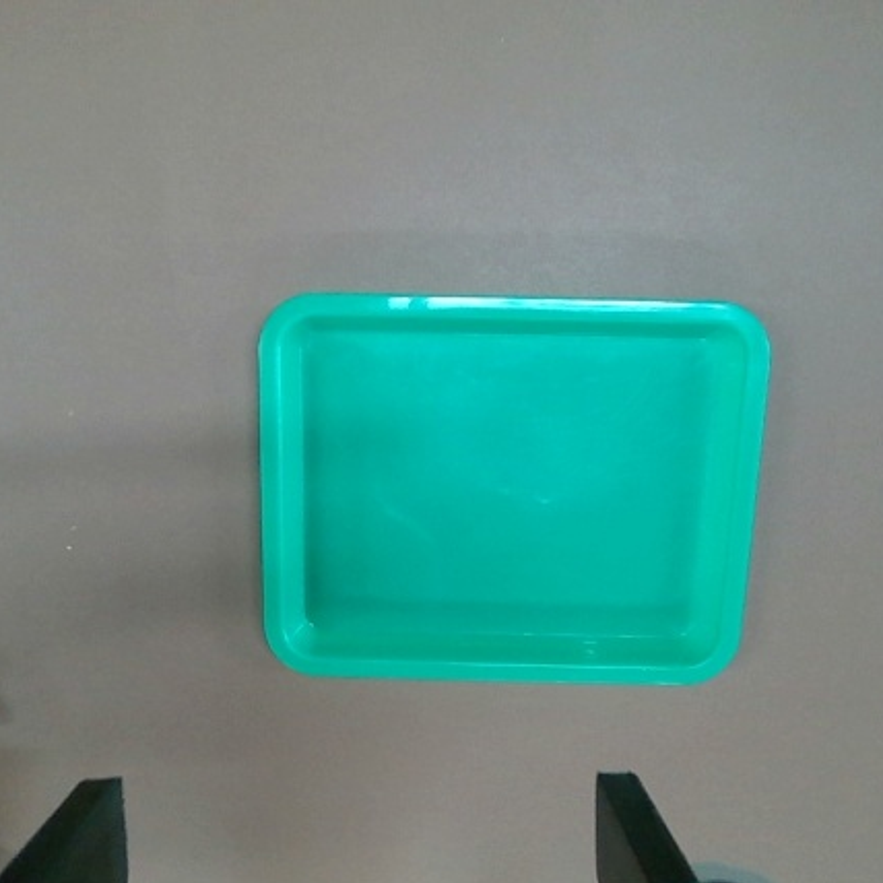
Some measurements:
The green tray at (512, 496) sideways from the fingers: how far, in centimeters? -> 8.4 cm right
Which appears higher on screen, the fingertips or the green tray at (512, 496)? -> the green tray at (512, 496)
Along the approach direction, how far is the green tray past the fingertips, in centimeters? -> 40.3 cm
